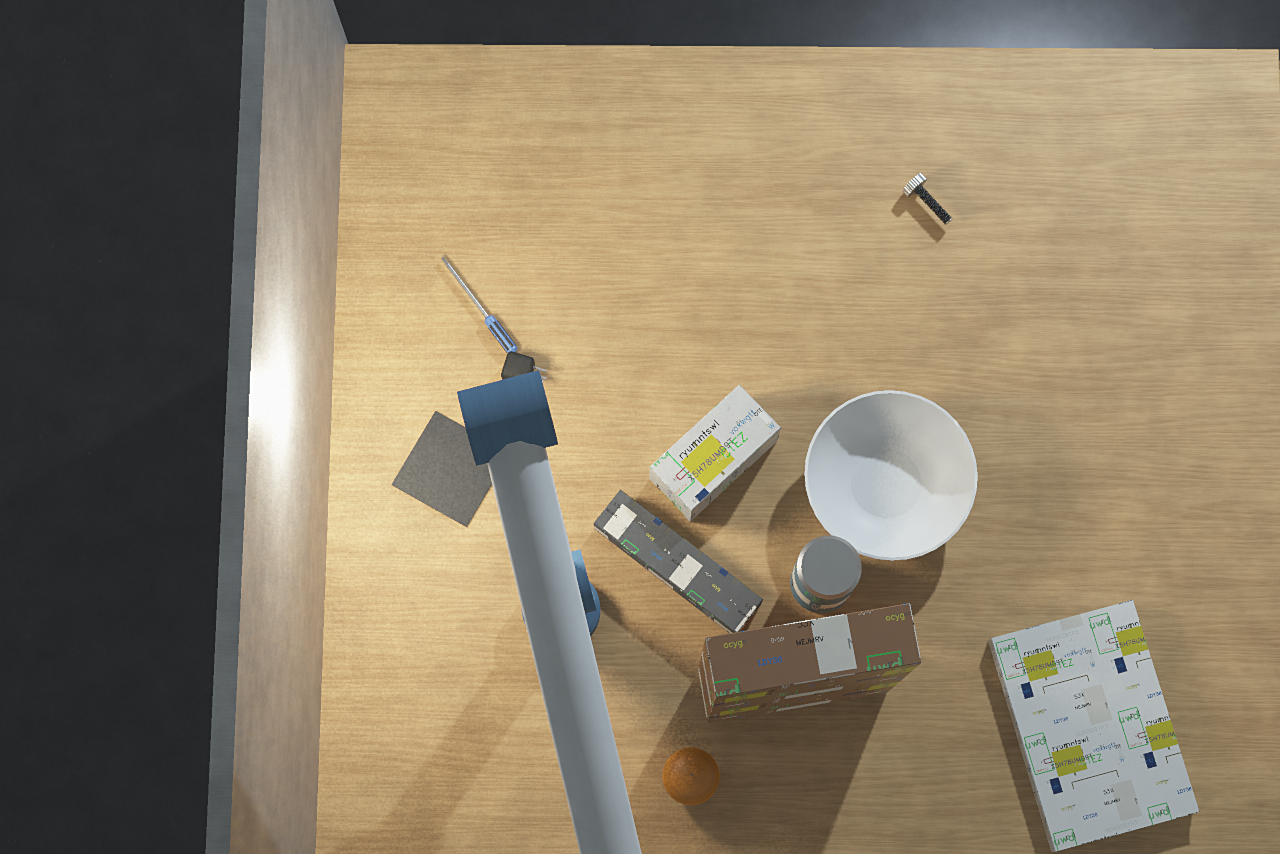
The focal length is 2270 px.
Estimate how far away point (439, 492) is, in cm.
244.9
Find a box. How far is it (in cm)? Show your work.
Location: (714, 453)
Opposite edges: (667, 496), (761, 409)
Size in the image = √((761 − 667)² + (496 − 409)²) = 128 px
Actual size ≈ 13.7 cm
Depth = focal length × actual size / size in the image = 2270 × 13.7 / 128 = 243.0 cm
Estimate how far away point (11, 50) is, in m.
3.524
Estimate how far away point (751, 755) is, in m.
2.394
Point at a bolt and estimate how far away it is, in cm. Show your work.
Location: (926, 197)
Opposite edges: (911, 180), (946, 224)
Size in the image = √((946 − 911)² + (224 − 180)²) = 56 px
Actual size ≈ 6.3 cm
Depth = focal length × actual size / size in the image = 2270 × 6.3 / 56 = 255.4 cm
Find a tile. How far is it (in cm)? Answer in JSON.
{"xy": [445, 471], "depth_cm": 245.4}
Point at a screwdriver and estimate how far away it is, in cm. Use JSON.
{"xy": [489, 319], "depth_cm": 247.8}
